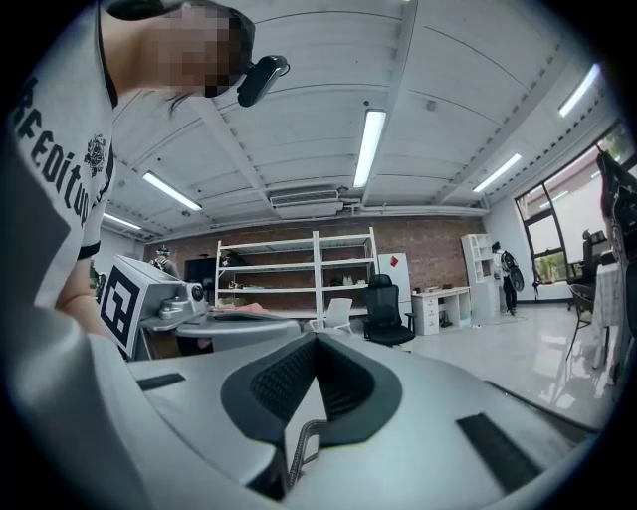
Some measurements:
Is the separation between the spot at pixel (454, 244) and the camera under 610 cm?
yes
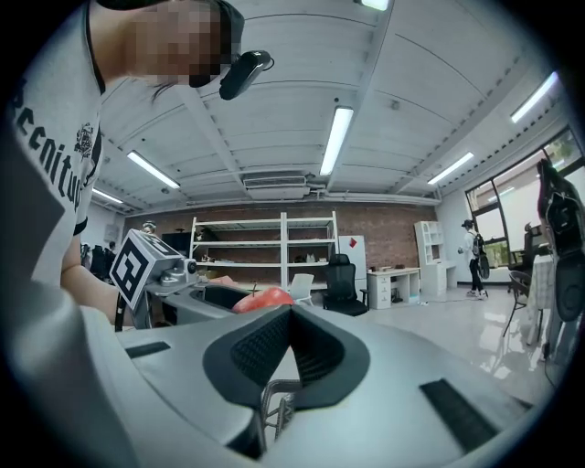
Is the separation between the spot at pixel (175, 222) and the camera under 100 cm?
no
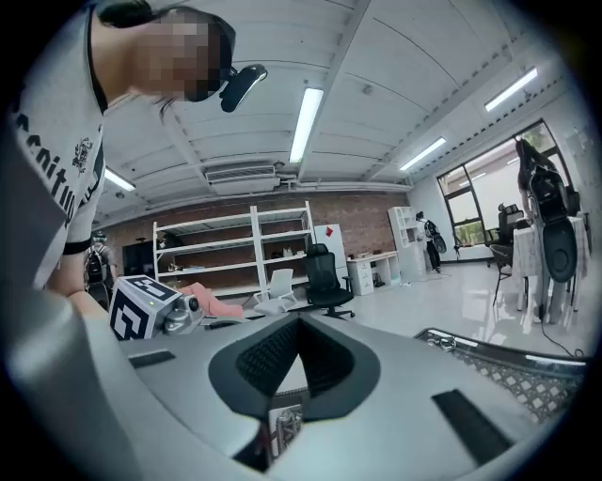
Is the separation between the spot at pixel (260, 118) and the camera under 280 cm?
yes
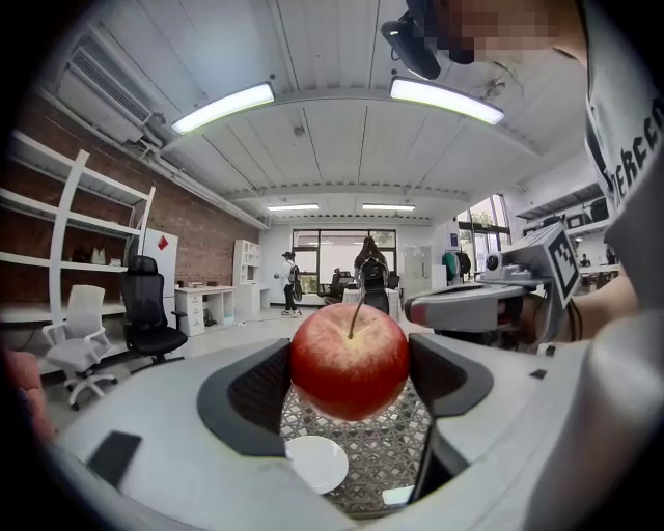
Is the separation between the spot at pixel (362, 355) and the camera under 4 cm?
no
